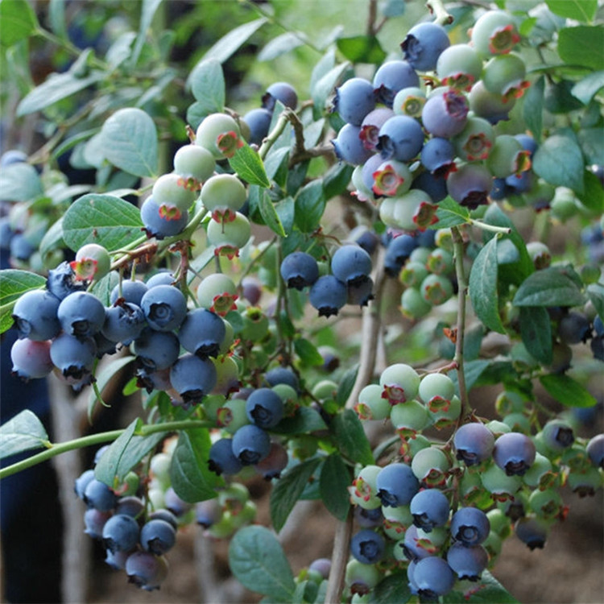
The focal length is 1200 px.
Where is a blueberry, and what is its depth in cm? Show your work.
Pixel: (192, 378)
Edge pixels: (192, 354), (193, 404)
Apparent span = sqrt((193 - 192)**2 + (404 - 354)**2) = 50 px
True span ~ 1.5 cm
Distance from the camera = focal length * true span / apparent span = 1200 * 1.5 / 50 = 36.0 cm
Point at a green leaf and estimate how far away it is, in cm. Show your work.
Pixel: (486, 287)
Edge pixels: (485, 245), (490, 328)
Apparent span = sqrt((490 - 485)**2 + (328 - 245)**2) = 83 px
True span ~ 2.7 cm
Distance from the camera = focal length * true span / apparent span = 1200 * 2.7 / 83 = 39.0 cm
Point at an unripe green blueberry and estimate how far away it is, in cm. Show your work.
Pixel: (223, 196)
Edge pixels: (221, 220), (225, 174)
Apparent span = sqrt((225 - 221)**2 + (220 - 174)**2) = 46 px
True span ~ 1.3 cm
Distance from the camera = focal length * true span / apparent span = 1200 * 1.3 / 46 = 33.9 cm
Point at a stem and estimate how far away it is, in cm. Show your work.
Pixel: (461, 318)
Edge pixels: (456, 226), (462, 419)
Apparent span = sqrt((462 - 456)**2 + (419 - 226)**2) = 193 px
True span ~ 6.2 cm
Distance from the camera = focal length * true span / apparent span = 1200 * 6.2 / 193 = 38.5 cm
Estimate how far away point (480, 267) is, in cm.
39.0
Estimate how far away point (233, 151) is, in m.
0.356
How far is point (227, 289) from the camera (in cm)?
35.7
